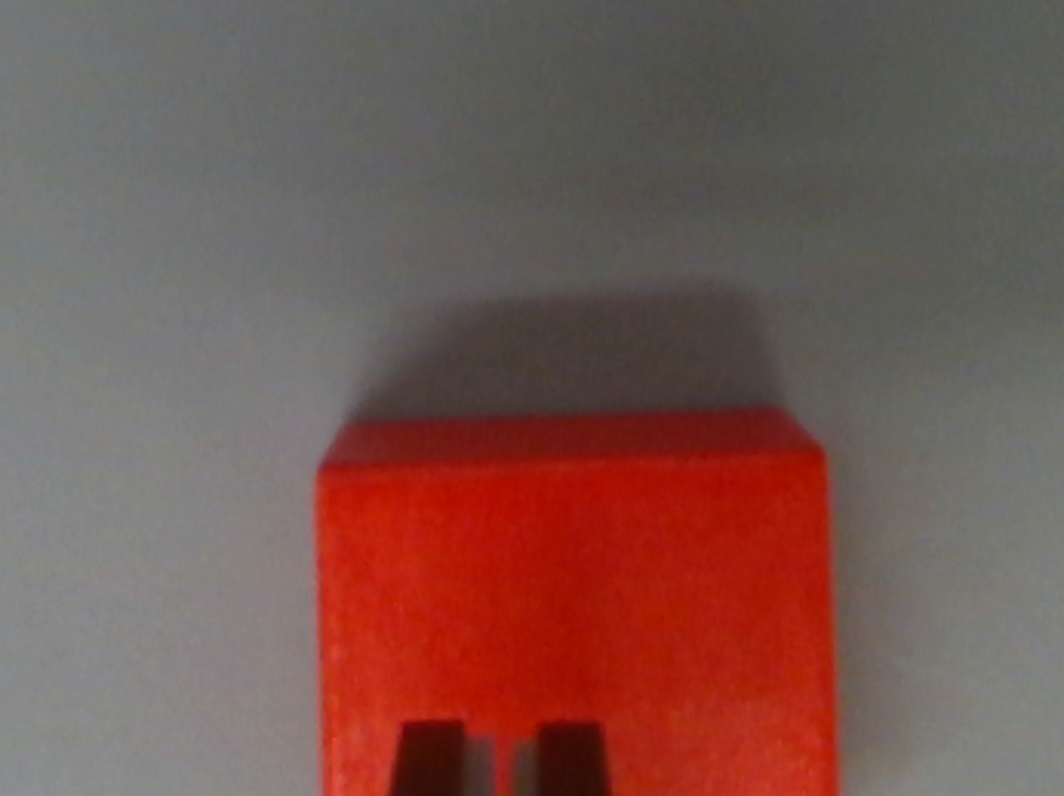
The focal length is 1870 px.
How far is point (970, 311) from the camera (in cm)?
18.3
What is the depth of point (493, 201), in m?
0.181
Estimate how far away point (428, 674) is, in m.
0.163
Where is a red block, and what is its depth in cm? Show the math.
Pixel: (622, 573)
Endpoints: (320, 650), (827, 637)
Size in pixels = √((827 − 320)² + (650 − 637)²) = 507 px
True size ≈ 4.4 cm
Depth = focal length × true size / size in pixels = 1870 × 4.4 / 507 = 16.2 cm
